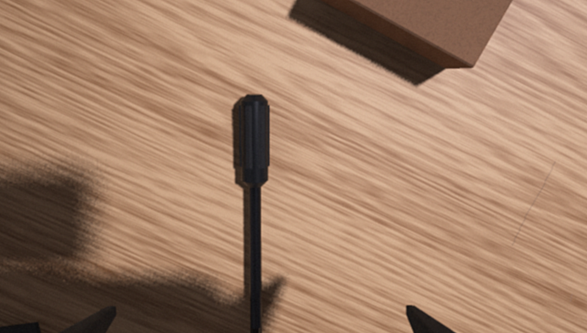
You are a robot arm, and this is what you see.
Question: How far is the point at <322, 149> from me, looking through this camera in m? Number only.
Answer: 0.236

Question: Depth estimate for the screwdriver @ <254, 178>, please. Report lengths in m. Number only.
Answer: 0.225

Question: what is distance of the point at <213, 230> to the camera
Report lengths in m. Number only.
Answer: 0.244

